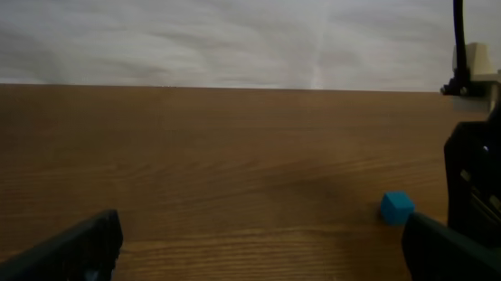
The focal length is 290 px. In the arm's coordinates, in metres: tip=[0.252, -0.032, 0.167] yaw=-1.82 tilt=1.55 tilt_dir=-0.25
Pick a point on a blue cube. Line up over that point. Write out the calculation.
Blue cube: pixel (398, 207)
Going straight down, the gripper lands: below the image
Gap right in the image ≈ 0.161 m
Gap up in the image ≈ 0.189 m
Image right, in the arm's axes = (cos(yaw), sin(yaw)) = (cos(-1.82), sin(-1.82)) = (-0.247, -0.969)
Image up, in the arm's axes = (-sin(yaw), cos(yaw)) = (0.969, -0.247)
Move = gap right * image right + gap up * image up = 0.161 * (-0.247, -0.969) + 0.189 * (0.969, -0.247) = (0.143, -0.203) m
Goal = tip + move = (0.252, -0.032) + (0.143, -0.203) = (0.395, -0.235) m
Distance to move = sqrt(0.143^2 + (-0.203)^2) = 0.248 m
Lined up to begin with (within 0.02 m)? 0.248 >= 0.02, so no
